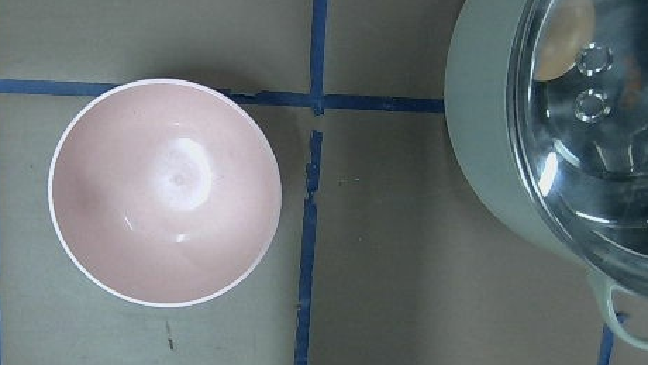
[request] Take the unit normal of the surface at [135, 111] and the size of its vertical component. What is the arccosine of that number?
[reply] around 61 deg
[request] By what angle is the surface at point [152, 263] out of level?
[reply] around 65 deg
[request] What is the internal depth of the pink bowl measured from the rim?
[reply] around 6 cm
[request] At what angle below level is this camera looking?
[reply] around 79 deg
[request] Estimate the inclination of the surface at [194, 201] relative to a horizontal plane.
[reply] around 4 deg
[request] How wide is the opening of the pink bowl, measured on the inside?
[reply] around 14 cm
